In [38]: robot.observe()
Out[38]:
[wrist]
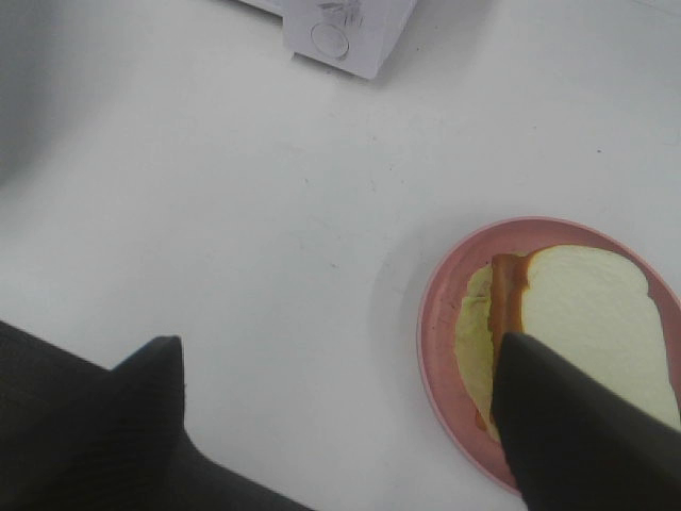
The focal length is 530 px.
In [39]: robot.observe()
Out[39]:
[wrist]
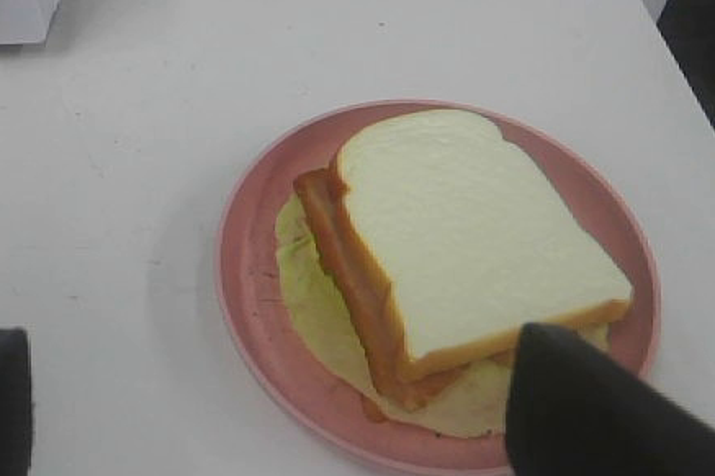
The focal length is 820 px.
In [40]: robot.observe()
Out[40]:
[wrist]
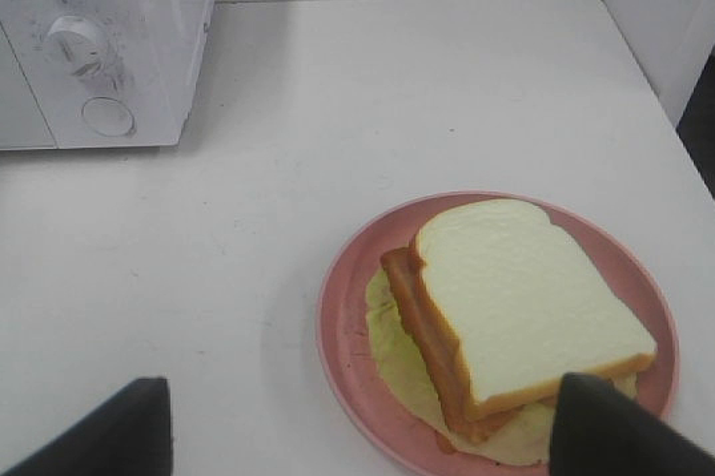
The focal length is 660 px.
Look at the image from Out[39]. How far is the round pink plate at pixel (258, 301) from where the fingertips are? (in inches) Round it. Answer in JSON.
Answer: {"estimate_in": 11}
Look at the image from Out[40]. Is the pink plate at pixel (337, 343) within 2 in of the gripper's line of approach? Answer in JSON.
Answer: {"estimate": false}
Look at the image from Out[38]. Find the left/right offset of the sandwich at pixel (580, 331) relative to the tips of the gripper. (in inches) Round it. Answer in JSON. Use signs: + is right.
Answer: {"right_in": 7}
